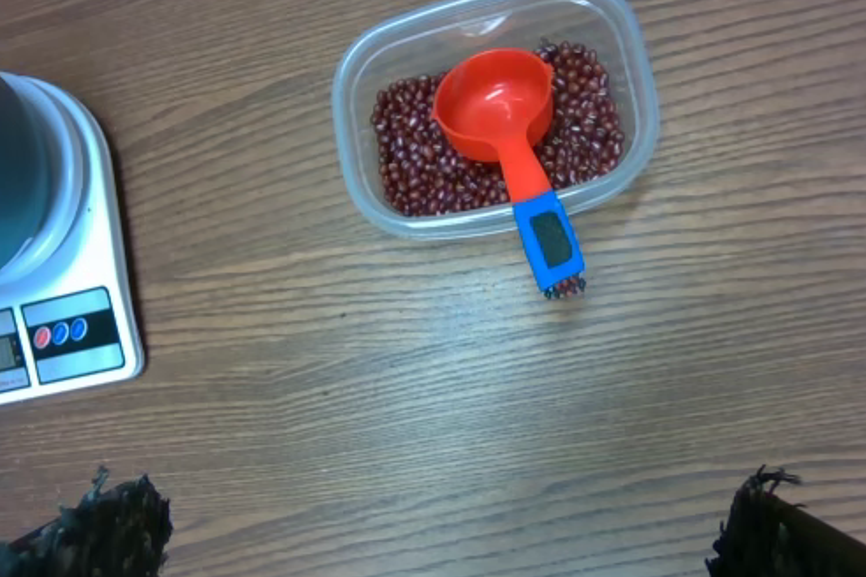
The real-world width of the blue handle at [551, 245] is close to 23 millimetres.
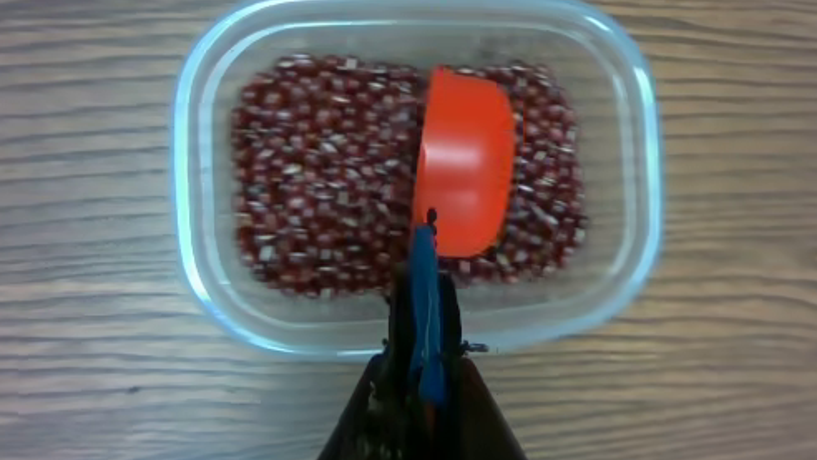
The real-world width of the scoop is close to 29 millimetres.
